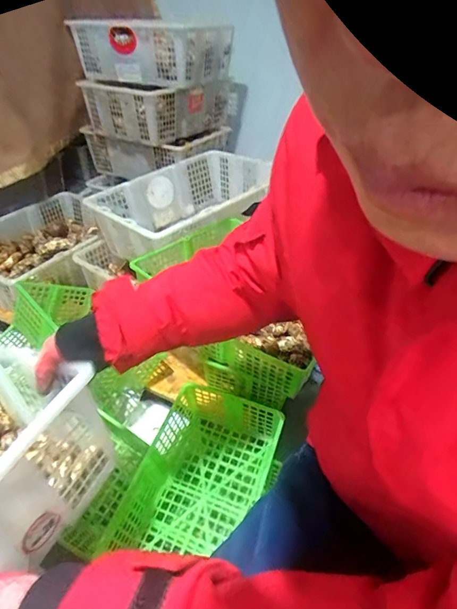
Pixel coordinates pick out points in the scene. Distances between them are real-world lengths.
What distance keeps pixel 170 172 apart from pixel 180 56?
348mm

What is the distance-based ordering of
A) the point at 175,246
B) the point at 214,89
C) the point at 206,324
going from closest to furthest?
1. the point at 206,324
2. the point at 175,246
3. the point at 214,89

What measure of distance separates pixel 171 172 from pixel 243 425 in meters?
0.734

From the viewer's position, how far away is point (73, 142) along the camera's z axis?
4.523 feet

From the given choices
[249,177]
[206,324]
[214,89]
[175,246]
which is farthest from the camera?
[214,89]

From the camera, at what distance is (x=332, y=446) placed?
1.180 ft

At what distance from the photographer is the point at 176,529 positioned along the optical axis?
2.291 ft

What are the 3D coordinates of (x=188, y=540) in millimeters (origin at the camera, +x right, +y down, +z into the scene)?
(-69, 414, 683)

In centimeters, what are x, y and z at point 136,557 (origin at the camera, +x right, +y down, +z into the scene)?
(-6.2, 17.2, 26.5)

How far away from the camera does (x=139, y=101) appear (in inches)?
47.04

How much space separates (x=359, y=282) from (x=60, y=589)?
2.405 ft

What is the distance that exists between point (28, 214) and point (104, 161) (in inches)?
14.25

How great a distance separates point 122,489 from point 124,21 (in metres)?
1.302

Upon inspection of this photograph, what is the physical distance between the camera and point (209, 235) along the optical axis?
89.8 cm

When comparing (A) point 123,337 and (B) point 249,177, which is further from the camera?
(B) point 249,177

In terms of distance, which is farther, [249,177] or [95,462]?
[249,177]

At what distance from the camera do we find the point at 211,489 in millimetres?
739

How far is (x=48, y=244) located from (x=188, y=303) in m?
0.834

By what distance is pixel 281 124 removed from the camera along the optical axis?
5.636 ft

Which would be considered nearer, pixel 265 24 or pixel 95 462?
pixel 95 462

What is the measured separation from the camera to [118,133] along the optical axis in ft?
4.243

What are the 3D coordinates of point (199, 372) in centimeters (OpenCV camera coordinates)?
(-6.8, 16.0, 92.1)

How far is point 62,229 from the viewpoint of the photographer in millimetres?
1242
